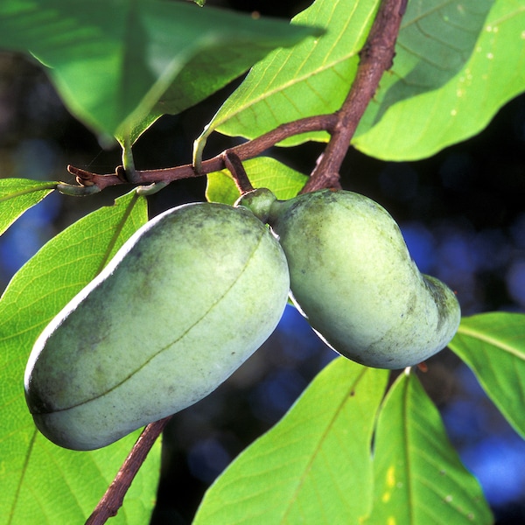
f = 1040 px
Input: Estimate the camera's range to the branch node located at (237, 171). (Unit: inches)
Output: 13.2 in
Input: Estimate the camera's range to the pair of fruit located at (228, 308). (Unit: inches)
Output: 11.5 in
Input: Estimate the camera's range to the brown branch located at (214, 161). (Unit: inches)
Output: 13.4 in
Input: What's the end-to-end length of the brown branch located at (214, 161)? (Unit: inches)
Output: 3.4 in
